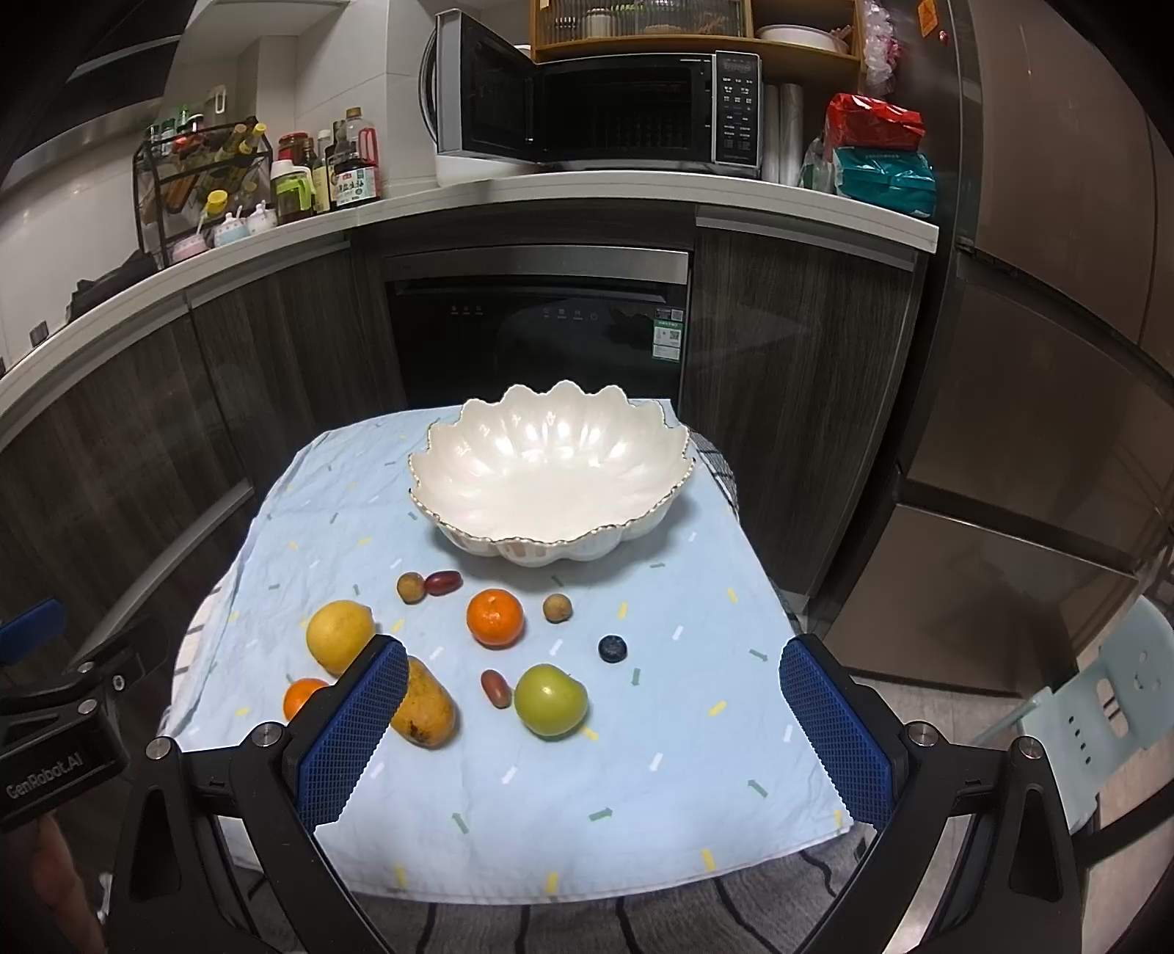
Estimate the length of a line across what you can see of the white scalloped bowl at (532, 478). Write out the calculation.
Physical span ≈ 27.1 cm
Edges: (415, 484), (694, 462)
Span in pixels = √((694 - 415)² + (484 - 462)²) = 280 px
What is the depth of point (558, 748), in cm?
27.3
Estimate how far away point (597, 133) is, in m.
0.65
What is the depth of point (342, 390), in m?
0.78
